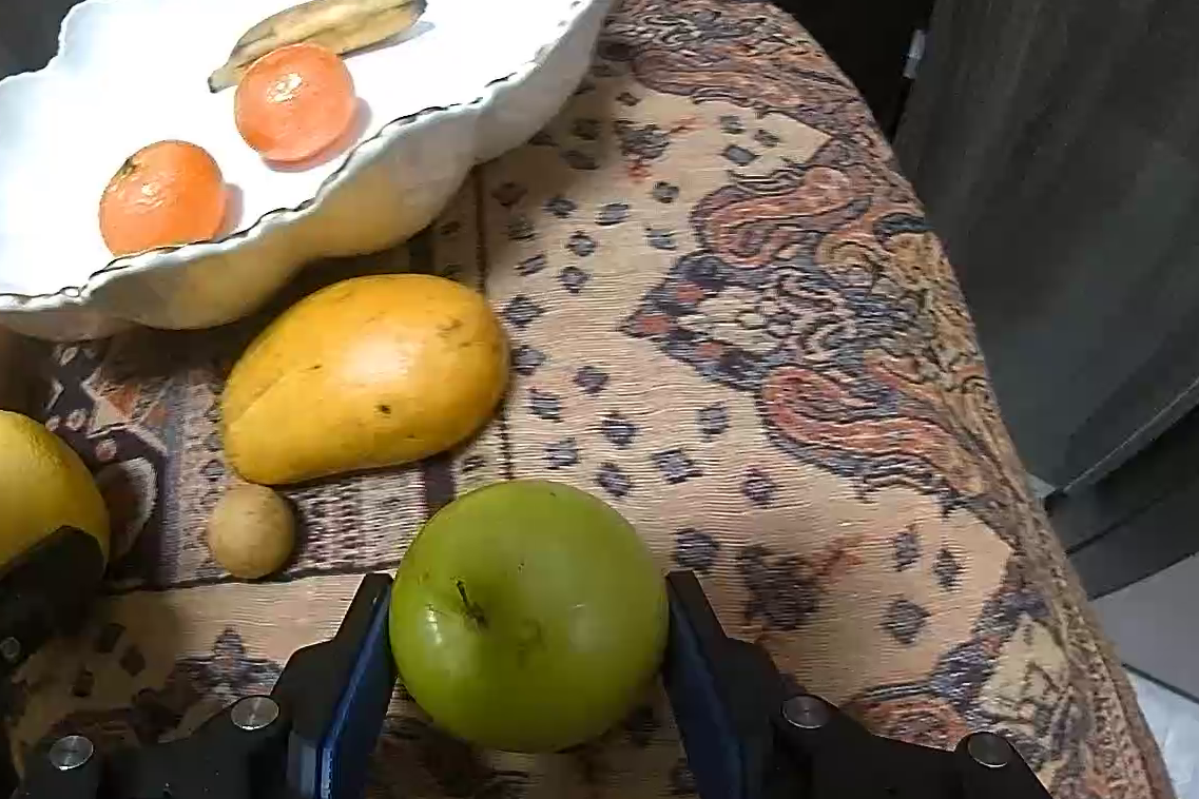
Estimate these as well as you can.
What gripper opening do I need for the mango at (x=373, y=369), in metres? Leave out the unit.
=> 0.045
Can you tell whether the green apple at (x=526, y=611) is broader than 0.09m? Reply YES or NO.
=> NO.
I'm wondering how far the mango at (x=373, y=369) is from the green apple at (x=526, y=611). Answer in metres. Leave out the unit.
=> 0.069
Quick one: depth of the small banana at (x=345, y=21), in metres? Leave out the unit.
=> 0.227
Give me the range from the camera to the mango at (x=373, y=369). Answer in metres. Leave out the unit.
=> 0.138
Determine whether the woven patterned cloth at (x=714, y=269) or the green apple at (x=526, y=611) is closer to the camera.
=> green apple
